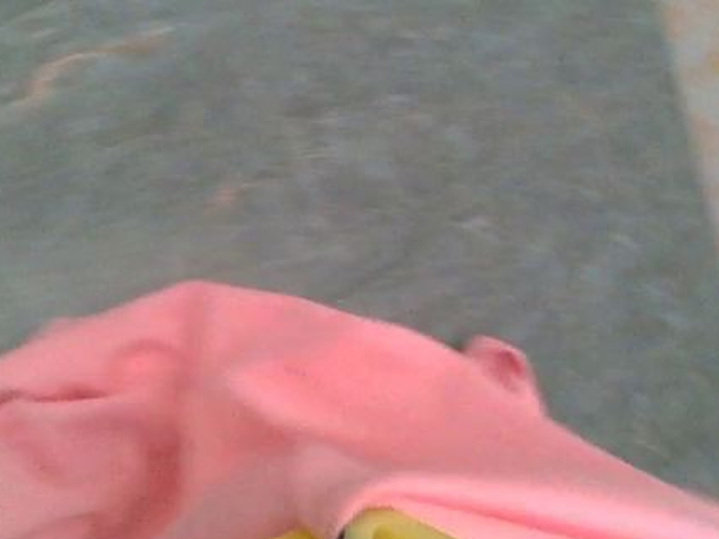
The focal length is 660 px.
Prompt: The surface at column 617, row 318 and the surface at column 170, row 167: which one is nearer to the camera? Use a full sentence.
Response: The nearer to the camera, of the surface at column 617, row 318 and the surface at column 170, row 167, is the surface at column 170, row 167.

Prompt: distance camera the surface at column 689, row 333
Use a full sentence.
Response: The depth of the surface at column 689, row 333 is 64.5 centimeters.

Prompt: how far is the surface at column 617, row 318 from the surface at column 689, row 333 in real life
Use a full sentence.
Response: distance from the surface at column 689, row 333 to the surface at column 617, row 318 is roughly 11.4 centimeters

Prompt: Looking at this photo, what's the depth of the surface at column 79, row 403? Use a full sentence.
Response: The range from the camera to the surface at column 79, row 403 is 29.1 centimeters.

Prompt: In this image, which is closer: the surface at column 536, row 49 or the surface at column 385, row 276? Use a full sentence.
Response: When the surface at column 536, row 49 and the surface at column 385, row 276 are compared by distance to the camera, the closer is the surface at column 385, row 276.

